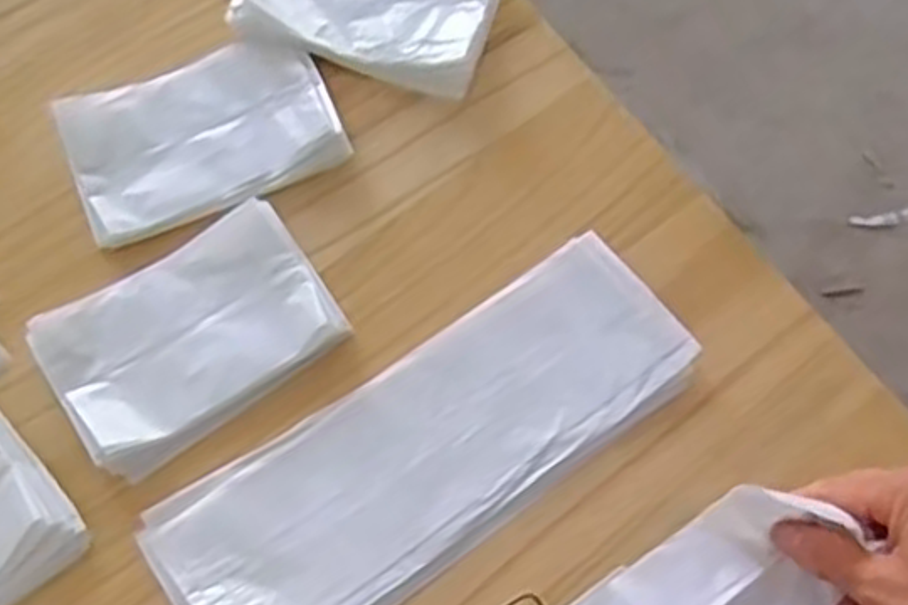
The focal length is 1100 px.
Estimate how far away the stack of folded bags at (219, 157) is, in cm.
55.1
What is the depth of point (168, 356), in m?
0.51
